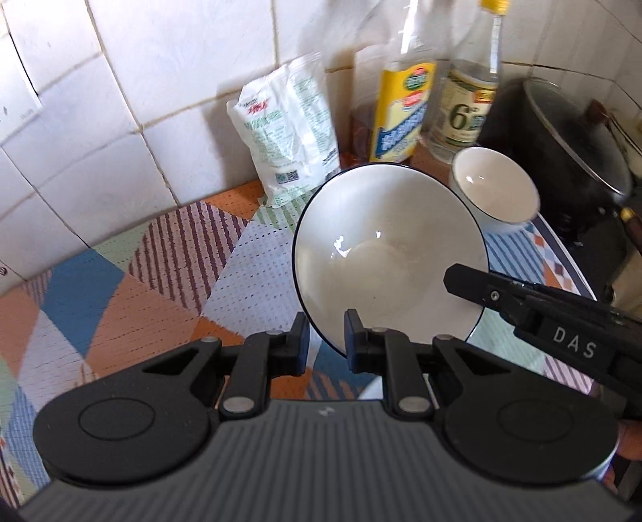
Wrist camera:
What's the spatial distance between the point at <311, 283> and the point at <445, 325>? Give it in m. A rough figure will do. 0.08 m
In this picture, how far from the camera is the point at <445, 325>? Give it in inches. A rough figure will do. 6 in
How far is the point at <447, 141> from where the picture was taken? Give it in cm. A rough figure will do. 36 cm
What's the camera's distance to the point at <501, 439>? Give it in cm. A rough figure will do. 4 cm
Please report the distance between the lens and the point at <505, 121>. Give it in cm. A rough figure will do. 46 cm
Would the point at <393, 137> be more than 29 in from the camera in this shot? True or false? false
